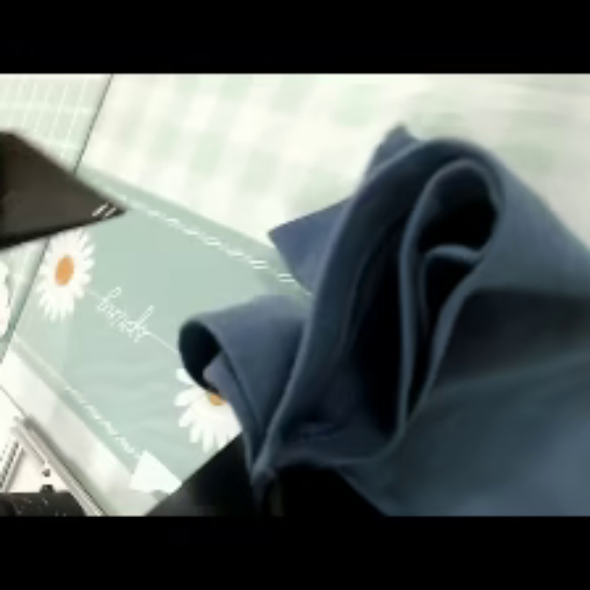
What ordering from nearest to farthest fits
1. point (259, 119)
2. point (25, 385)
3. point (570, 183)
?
point (570, 183) < point (259, 119) < point (25, 385)

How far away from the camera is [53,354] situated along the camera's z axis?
74.4 cm

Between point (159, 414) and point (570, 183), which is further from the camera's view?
point (159, 414)

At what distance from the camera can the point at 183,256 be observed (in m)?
0.613

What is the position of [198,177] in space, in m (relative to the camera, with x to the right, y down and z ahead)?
(-0.059, -0.153, 0.617)

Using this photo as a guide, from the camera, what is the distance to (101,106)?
0.773 m

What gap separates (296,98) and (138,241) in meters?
0.234

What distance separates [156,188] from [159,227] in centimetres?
4.9

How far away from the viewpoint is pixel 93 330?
2.285ft

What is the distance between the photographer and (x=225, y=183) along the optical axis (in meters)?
0.590

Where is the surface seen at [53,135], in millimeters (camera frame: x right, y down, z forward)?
(-280, -266, 837)

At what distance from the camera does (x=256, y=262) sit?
546mm

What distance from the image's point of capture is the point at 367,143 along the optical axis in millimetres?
487

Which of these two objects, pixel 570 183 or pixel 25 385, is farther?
pixel 25 385

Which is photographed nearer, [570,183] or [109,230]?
[570,183]

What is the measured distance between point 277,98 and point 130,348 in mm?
294

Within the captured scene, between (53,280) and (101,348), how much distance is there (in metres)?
0.152

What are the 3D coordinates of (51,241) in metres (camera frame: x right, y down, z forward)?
(-0.270, -0.115, 0.797)

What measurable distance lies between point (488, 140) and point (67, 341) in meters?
0.518

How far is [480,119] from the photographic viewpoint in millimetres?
429

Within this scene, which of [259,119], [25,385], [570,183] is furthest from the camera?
[25,385]

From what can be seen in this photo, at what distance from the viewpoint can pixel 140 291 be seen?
650 millimetres

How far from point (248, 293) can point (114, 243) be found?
0.227 meters
